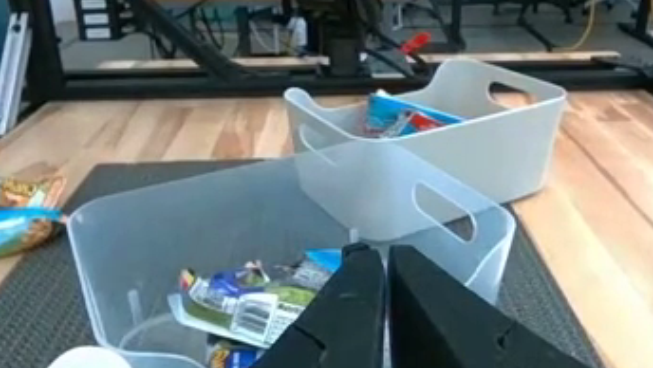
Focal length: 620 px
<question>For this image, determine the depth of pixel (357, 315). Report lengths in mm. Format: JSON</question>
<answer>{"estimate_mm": 77}</answer>
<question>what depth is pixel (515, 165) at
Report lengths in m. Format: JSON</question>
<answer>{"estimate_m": 0.455}</answer>
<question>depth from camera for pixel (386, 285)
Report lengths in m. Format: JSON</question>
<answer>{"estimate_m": 0.091}</answer>
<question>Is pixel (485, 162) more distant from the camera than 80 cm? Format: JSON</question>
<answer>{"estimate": false}</answer>
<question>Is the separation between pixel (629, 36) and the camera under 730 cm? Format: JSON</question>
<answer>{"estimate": true}</answer>
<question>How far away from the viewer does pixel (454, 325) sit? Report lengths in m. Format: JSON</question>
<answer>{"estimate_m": 0.076}</answer>
